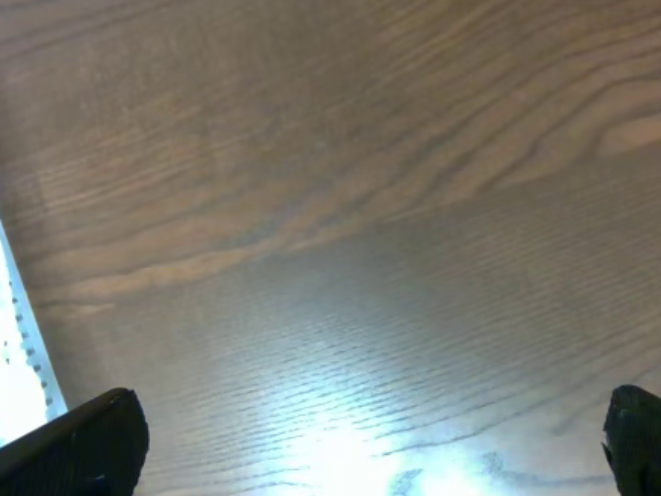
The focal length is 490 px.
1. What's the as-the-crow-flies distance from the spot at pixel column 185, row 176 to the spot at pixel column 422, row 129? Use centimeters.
17.4 centimeters
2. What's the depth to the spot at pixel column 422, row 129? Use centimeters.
I'd say 32.9 centimeters.
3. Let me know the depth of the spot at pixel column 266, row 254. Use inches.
That's 14.2 inches.
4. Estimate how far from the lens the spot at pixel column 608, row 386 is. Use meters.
Looks like 0.324 meters.
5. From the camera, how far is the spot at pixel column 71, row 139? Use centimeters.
37.8 centimeters from the camera.
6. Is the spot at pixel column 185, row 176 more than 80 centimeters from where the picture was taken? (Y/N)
N
